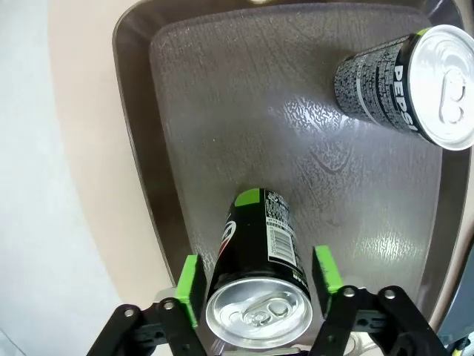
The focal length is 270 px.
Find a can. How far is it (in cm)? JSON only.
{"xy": [259, 308], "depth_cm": 11.0}
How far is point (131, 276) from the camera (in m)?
0.269
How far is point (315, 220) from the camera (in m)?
0.227
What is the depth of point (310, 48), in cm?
17.9
